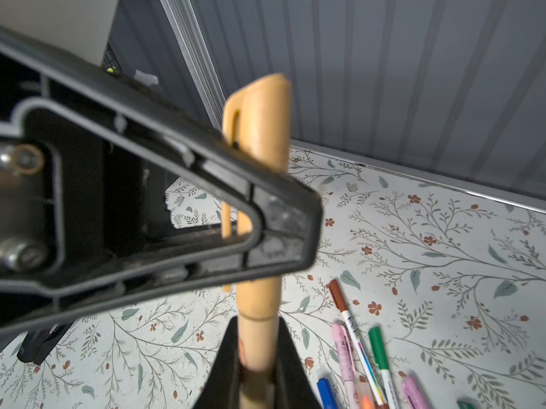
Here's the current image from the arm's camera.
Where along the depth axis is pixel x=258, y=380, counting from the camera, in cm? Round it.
~7 cm
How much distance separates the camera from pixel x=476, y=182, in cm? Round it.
~43 cm
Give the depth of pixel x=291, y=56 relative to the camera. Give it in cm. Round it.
~45 cm
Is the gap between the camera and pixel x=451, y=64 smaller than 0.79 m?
yes
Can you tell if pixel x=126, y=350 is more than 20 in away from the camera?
no
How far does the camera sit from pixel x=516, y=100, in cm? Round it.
~32 cm
